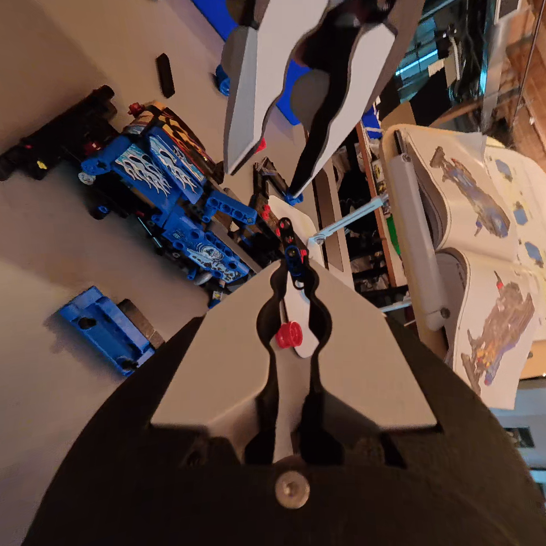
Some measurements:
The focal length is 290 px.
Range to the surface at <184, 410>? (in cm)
6.6

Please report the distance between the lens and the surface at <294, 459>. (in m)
0.291

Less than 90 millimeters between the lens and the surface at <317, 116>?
No

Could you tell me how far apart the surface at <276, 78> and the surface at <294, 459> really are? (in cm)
32.3

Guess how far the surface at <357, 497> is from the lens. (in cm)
4.5

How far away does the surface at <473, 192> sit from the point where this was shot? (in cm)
33.1

